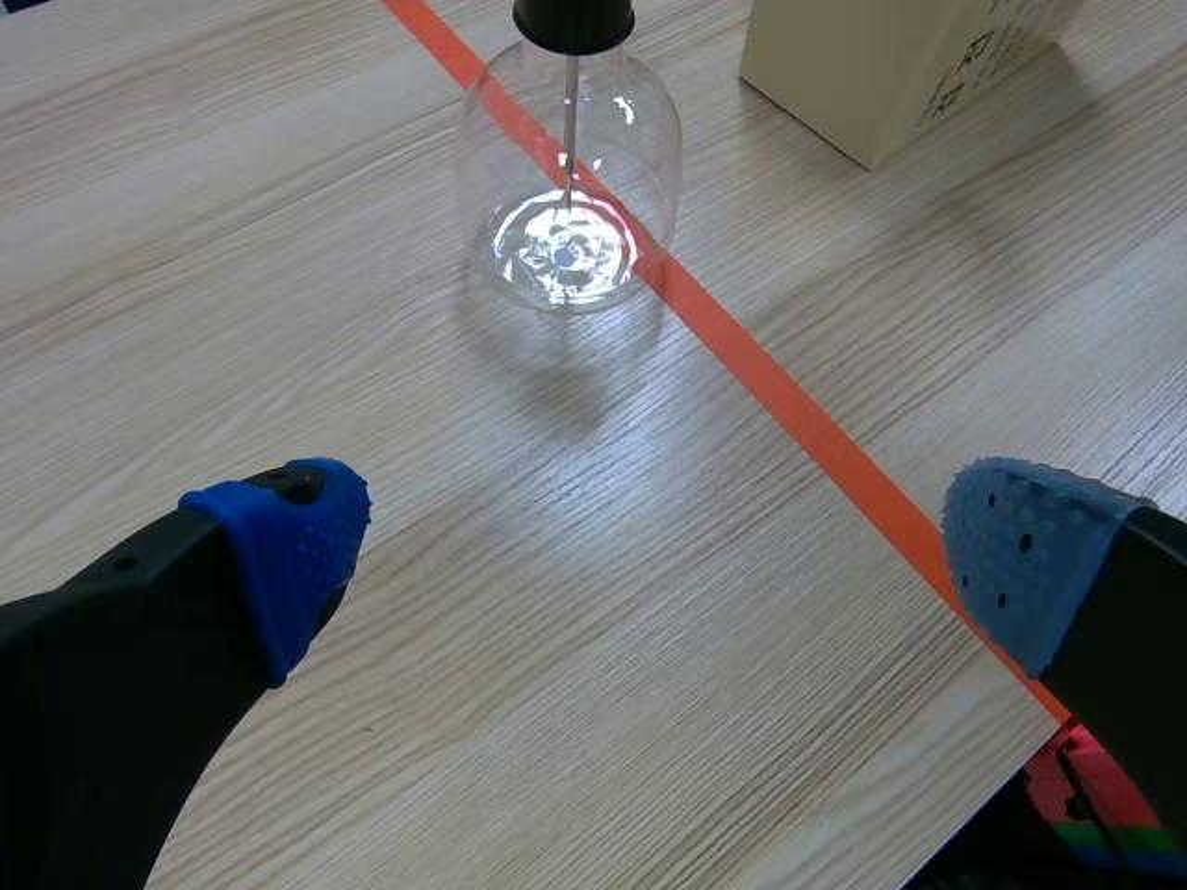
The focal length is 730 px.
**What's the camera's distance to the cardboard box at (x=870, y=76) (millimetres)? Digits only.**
340

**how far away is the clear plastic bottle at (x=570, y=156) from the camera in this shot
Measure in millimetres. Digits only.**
258

